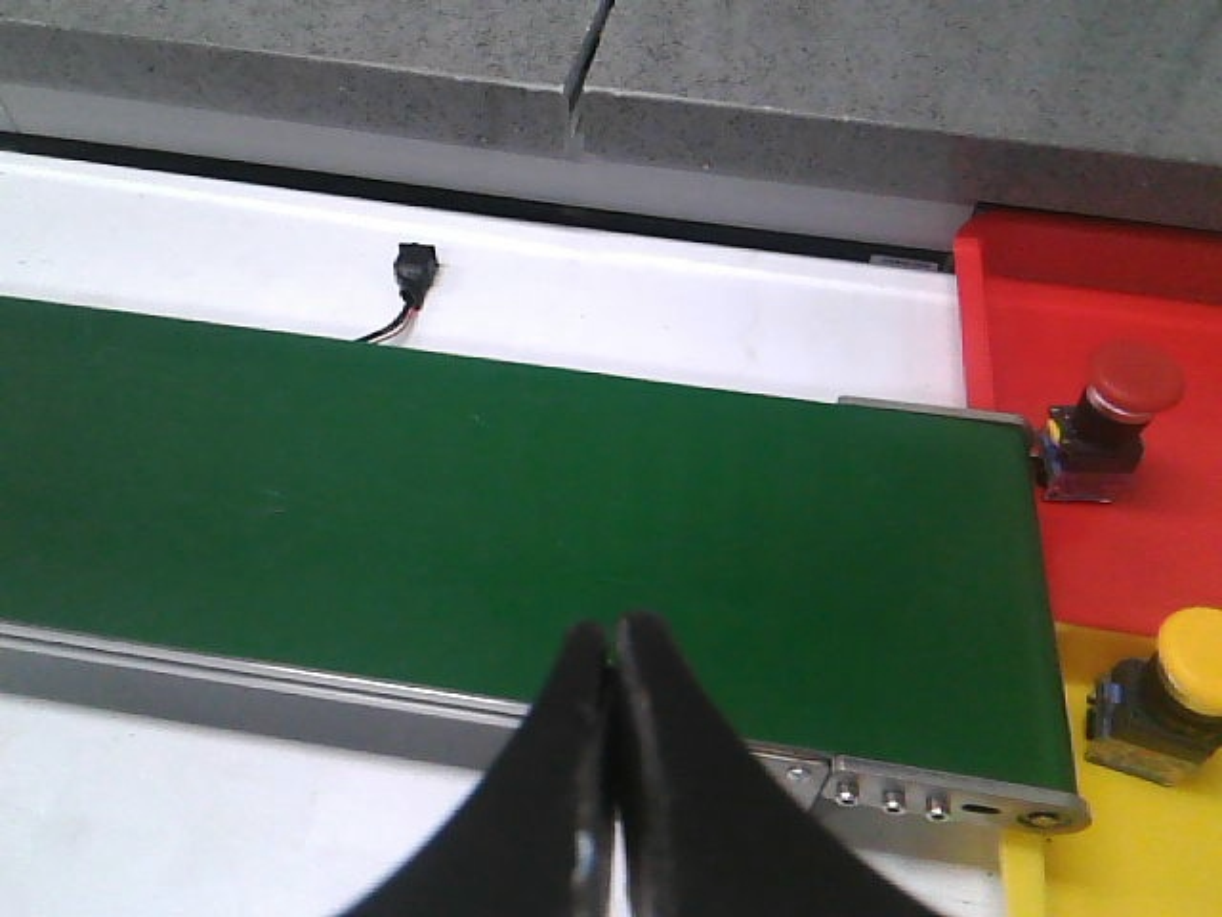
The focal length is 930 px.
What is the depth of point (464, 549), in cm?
33.7
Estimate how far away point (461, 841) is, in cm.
7.0
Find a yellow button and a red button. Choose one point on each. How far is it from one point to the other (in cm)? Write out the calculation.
Yellow button: pixel (1190, 635), depth ≈ 31.3 cm
Red button: pixel (1135, 377), depth ≈ 37.7 cm
Gap in the image plane ≈ 9.1 cm
Depth gap = 37.7 - 31.3 = 6.4 cm
Straight-line distance = √(gap in the image plane² + depth gap²) = √(9.1² + 6.4²) = 11.1 cm
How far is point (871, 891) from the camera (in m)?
0.062
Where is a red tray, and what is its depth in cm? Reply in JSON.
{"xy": [1054, 287], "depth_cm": 51.2}
